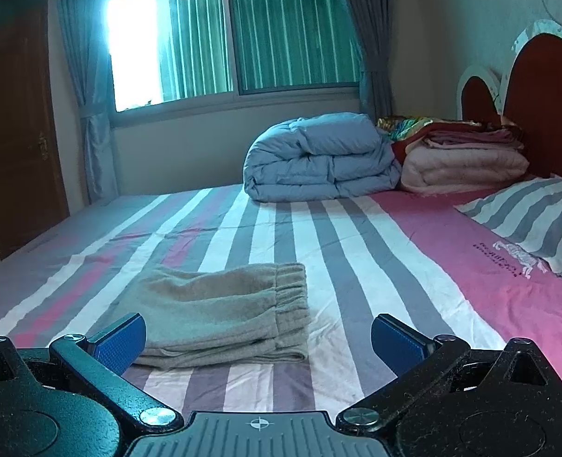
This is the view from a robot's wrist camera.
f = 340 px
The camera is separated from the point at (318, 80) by 2.0 meters.
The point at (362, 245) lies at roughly 0.8 meters from the camera.
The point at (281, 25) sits 1.9 meters from the camera.
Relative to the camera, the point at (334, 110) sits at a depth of 2.0 meters.
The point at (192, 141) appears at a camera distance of 2.0 meters.
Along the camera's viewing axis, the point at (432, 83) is 1.9 meters out.
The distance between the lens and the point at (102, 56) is 1.7 meters.
